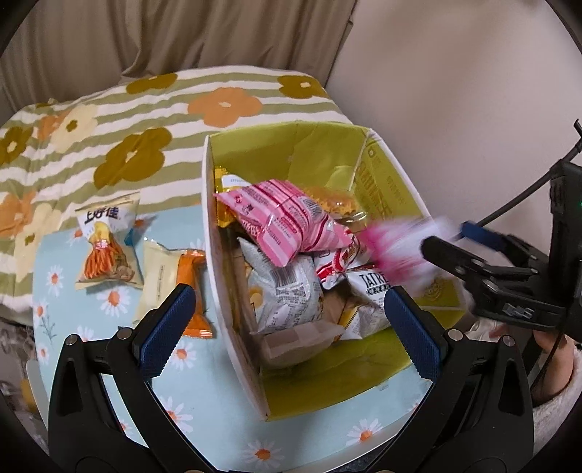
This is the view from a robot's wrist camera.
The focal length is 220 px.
Q1. Distance, the surface at (250, 274) to the cloth at (204, 386) in mm?
A1. 163

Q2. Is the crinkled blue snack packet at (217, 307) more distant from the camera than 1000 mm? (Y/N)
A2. Can't see any crinkled blue snack packet

Q3. Give a pixel on the green striped flower blanket, and its distance along the optical axis in mm.
A3. (146, 120), 646 mm

Q4. Locate the wall and estimate the distance from the camera (mm).
A4. (455, 91), 511 mm

